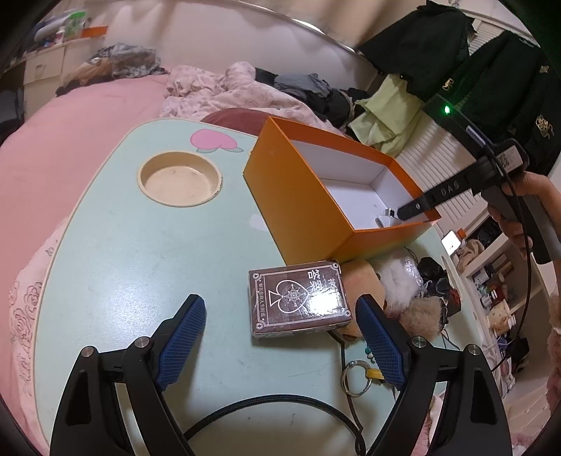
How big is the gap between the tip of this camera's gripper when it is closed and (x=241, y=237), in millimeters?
57

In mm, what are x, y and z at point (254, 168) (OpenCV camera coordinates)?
(-24, -64, 189)

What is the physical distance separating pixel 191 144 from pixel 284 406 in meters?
0.249

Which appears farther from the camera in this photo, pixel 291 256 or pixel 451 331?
pixel 451 331

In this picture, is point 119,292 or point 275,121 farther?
point 275,121

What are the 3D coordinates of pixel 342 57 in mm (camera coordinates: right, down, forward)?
(403, -1181, 996)

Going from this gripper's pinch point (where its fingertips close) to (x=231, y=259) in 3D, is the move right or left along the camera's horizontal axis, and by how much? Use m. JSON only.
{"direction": "left", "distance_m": 0.034}

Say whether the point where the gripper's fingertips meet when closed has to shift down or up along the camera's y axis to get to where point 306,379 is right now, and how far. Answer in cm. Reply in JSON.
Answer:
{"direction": "down", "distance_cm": 5.5}

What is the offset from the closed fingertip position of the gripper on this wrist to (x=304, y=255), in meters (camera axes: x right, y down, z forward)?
(0.017, -0.023, 0.017)

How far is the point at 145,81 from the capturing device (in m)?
0.732

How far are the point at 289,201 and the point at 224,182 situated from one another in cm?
7.4

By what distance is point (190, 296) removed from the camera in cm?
10.6

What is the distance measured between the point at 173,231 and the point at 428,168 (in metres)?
1.107

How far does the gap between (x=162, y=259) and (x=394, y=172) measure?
33.5 centimetres

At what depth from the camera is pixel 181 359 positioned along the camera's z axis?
0.075m

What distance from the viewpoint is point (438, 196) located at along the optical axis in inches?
6.27

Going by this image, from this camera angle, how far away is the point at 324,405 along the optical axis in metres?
0.108

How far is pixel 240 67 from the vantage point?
72.0 cm

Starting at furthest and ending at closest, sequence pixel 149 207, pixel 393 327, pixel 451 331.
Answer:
pixel 451 331
pixel 149 207
pixel 393 327

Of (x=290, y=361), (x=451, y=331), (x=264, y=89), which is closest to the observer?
(x=290, y=361)

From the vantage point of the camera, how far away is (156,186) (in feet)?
0.542

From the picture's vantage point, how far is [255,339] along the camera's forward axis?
12.1 centimetres

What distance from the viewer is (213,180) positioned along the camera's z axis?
0.632 ft

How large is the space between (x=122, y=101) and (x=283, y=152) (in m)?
0.868

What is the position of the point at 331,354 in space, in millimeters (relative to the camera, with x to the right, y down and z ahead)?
(36, 82, 135)

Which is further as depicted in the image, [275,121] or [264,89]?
[264,89]

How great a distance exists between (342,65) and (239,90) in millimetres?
1026
